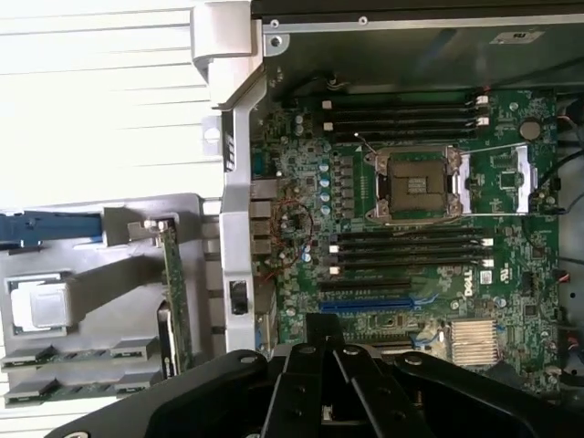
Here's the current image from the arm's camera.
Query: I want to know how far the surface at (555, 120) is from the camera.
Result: 355 mm
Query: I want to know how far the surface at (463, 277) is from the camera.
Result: 362 mm
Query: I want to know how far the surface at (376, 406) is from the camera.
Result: 78 mm
